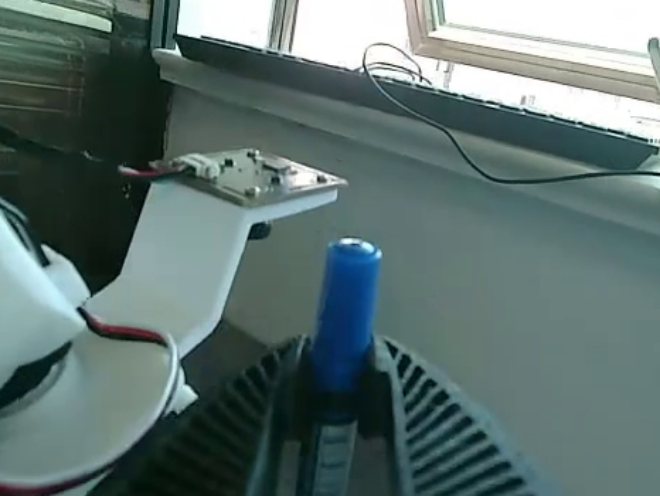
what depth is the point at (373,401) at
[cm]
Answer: Depth: 11.9 cm.
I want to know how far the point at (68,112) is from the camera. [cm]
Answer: Roughly 71.9 cm from the viewpoint.
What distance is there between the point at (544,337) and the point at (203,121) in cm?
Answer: It comes to 44.1 cm.
